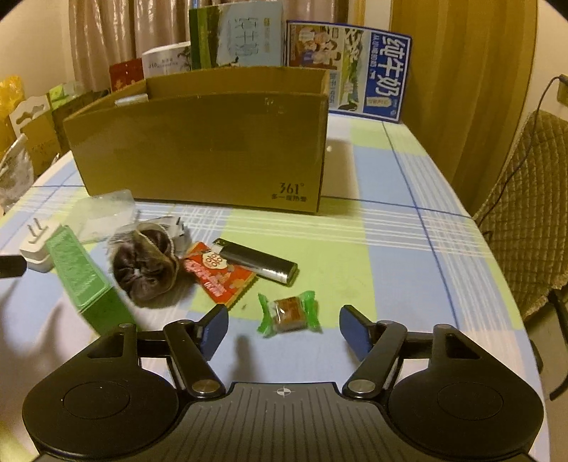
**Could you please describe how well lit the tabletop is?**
The tabletop is brightly and fairly evenly lit, so the items on it are easy to see.

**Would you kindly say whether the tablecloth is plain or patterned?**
Patterned, with coloured checks or stripes.

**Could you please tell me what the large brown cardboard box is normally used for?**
It is normally used for storing or carrying things.

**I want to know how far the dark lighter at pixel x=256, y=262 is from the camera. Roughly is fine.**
0.23 m

